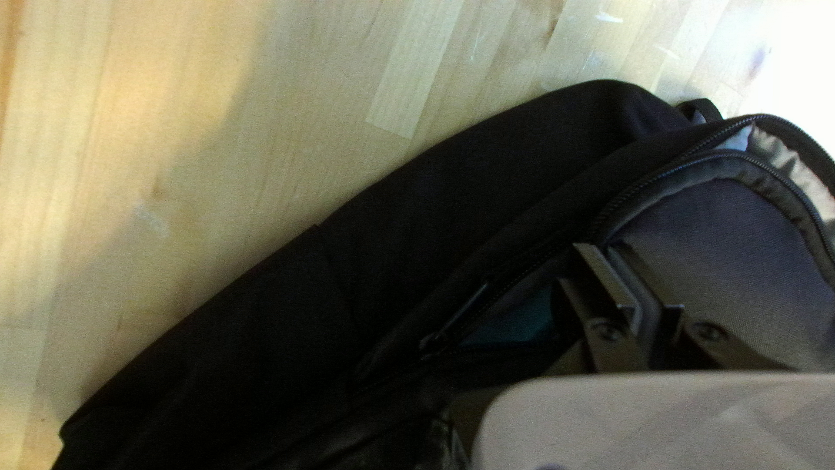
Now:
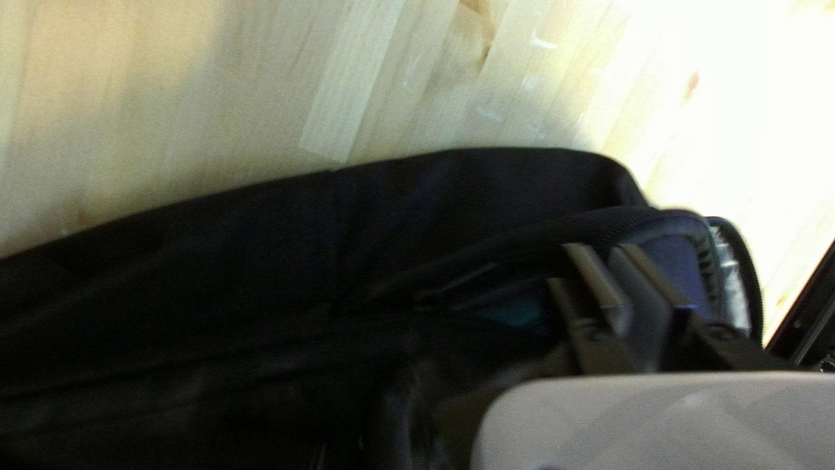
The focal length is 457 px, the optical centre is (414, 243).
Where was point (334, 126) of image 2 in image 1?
[402, 101]
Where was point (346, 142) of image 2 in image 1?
[414, 114]
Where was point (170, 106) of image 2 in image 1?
[245, 79]
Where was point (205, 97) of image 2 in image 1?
[279, 70]
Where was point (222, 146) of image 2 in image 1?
[292, 121]
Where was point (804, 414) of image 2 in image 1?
on the gripper
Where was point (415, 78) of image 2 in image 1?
[482, 51]
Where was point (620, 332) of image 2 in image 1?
on the gripper
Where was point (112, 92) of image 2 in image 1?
[190, 64]
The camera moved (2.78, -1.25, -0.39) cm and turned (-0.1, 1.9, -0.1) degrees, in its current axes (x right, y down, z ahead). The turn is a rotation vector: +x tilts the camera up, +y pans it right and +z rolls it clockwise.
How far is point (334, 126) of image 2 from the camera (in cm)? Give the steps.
Same point in image 1: (402, 101)
Lens distortion: small
Corrected for the turn = (402, 101) rotated by (0.1, -1.9, 0.1) degrees = (387, 100)
Disparity in x = 387 - 334 = 53 px
Pixels from centre = 387 - 414 = -27 px
Depth = (focal length * move right - pixels from centre * move ahead) / disparity = (457 * 2.78 - (-27) * (-0.39)) / 53 = (1270.46 - 10.53) / 53 = 1259.93 / 53 = 23.8 cm
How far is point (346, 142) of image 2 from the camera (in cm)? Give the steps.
Same point in image 1: (414, 114)
Lens distortion: small
Corrected for the turn = (414, 114) rotated by (0.1, -1.9, 0.1) degrees = (399, 113)
Disparity in x = 399 - 346 = 53 px
Pixels from centre = 399 - 414 = -15 px
Depth = (focal length * move right - pixels from centre * move ahead) / disparity = (457 * 2.78 - (-15) * (-0.39)) / 53 = (1270.46 - 5.85) / 53 = 1264.61 / 53 = 23.9 cm
